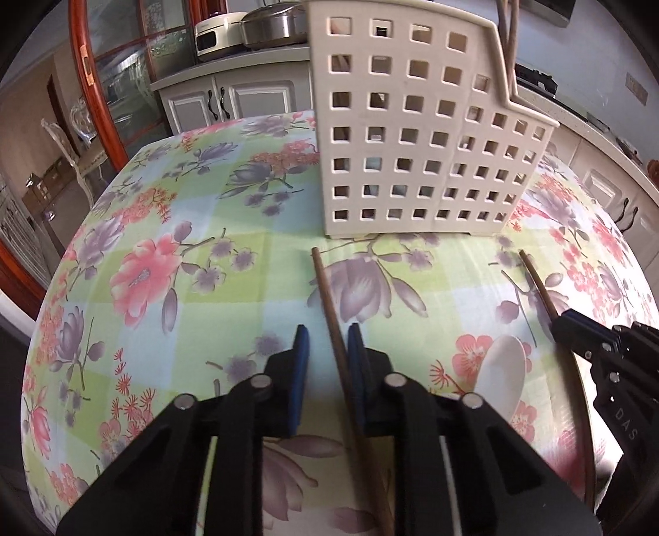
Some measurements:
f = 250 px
Which is nearer in depth, the spot at pixel (421, 226) or the spot at pixel (334, 426)? spot at pixel (334, 426)
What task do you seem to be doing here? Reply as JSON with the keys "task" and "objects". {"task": "picking up chopsticks, possibly to put them in the basket", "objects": ["chopsticks", "basket"]}
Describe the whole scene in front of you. You are at a table covered with a floral cloth in a kitchen, with black gripper fingers in the foreground. A pale plastic basket with square holes stands on the table, with brown chopsticks and a white spoon lying nearby. Behind it are light-coloured cabinets and counters, and a wood-framed glass door is on the left.
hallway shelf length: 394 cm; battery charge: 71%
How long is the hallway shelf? 394 cm
Camera-to-spot at pixel (307, 426) range? I need it in centimeters. Number only. 10.5
By how much does the camera's distance to the tablecloth seen at (206, 289) exceed its distance to the spot at pixel (170, 384)? I need it in centimeters. Number only. 3.7
Camera-wise, the spot at pixel (491, 149) or the spot at pixel (157, 234), which is closer? spot at pixel (491, 149)
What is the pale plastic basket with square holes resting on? The table with the floral cloth
